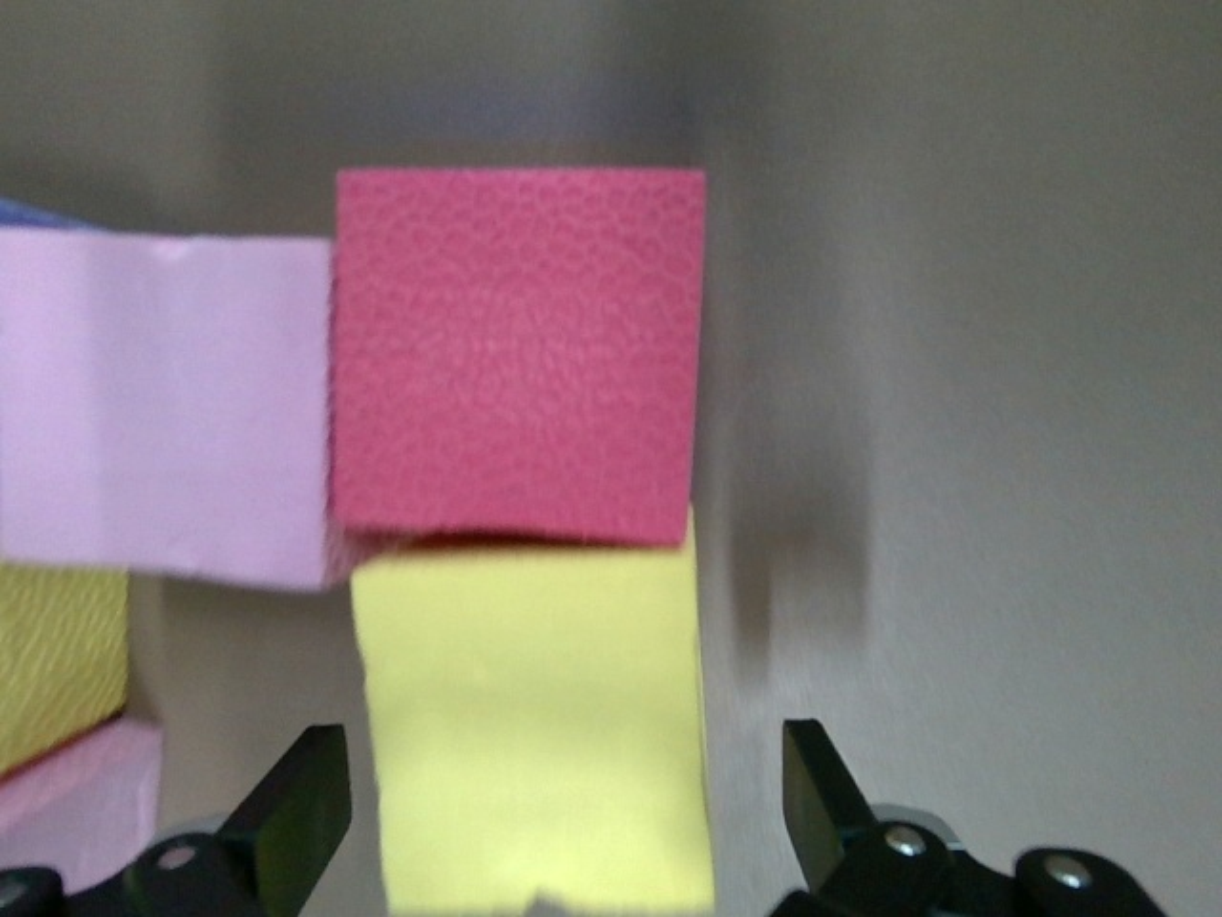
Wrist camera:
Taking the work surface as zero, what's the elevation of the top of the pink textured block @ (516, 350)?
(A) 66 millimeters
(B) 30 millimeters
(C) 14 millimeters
(A)
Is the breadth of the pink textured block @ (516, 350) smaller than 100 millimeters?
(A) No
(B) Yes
(B)
